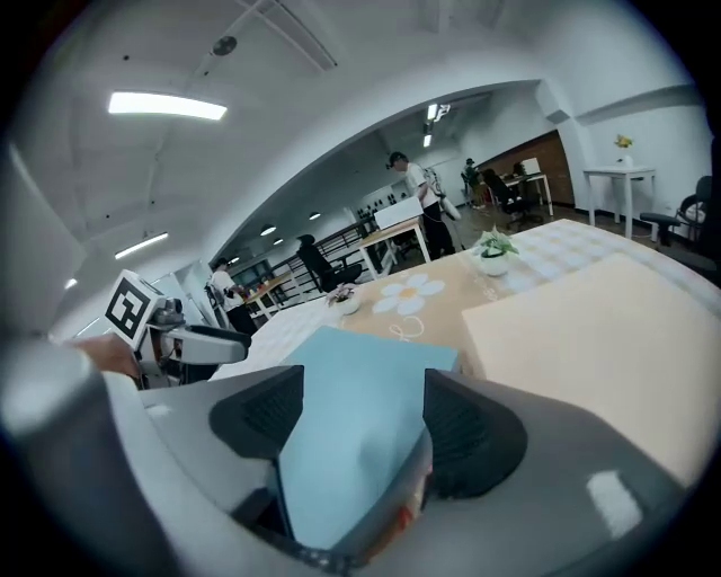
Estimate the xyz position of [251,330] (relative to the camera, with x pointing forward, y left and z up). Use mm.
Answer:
(2500, 1874, -759)

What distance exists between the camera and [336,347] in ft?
0.729

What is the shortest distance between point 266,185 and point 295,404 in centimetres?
338.8

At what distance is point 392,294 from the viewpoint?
0.429 meters

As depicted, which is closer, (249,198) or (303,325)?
(303,325)

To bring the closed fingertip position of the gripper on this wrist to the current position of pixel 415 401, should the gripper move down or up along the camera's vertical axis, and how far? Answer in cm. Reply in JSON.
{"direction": "down", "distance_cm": 3.4}

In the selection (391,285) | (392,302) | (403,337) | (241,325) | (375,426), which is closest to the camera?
(375,426)

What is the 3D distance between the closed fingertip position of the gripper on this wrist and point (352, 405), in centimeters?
5.6

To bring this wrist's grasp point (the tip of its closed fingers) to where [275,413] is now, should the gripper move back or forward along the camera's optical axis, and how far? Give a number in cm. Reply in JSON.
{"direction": "back", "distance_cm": 4.1}

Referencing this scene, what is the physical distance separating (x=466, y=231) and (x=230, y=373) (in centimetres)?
395.6

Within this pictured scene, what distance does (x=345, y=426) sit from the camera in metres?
0.112

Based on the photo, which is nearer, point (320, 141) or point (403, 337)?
point (403, 337)

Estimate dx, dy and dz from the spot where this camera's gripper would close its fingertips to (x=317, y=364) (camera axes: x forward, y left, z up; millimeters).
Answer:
(99, 54, -50)

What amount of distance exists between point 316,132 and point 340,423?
9.801ft

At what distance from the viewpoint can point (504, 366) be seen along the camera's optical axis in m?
0.096

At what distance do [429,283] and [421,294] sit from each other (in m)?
0.047

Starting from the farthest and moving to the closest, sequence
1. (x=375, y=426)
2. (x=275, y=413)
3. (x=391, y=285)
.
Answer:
(x=391, y=285)
(x=375, y=426)
(x=275, y=413)

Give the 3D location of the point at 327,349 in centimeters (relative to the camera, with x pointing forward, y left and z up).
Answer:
(22.6, 5.1, -9.0)

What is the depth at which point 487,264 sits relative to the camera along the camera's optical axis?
0.938 ft

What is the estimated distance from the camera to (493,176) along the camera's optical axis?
207.2cm

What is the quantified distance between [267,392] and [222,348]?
13.8 cm

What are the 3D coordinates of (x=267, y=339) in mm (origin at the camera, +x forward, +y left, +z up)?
(522, 329, -186)

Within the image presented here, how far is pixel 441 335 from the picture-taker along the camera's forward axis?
0.786 ft

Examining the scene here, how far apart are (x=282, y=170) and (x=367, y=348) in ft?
10.238

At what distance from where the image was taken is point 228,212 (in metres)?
2.901

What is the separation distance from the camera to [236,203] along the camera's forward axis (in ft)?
9.038

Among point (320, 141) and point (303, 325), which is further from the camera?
point (320, 141)
